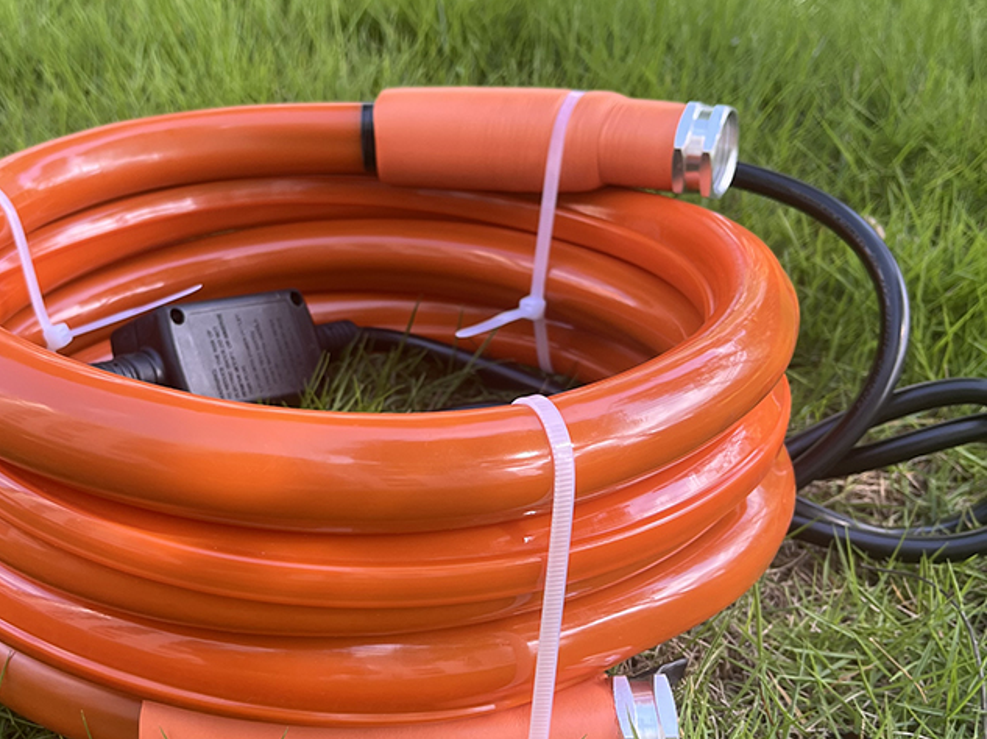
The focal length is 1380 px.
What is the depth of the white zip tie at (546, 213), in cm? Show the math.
Endpoints: (575, 89), (545, 372)
Actual span ≈ 9.6 cm
Span in the image = √((575 - 545)² + (372 - 89)²) = 285 px
Distance = focal length · actual span / span in the image = 1380 · 9.6 / 285 = 46.5 cm
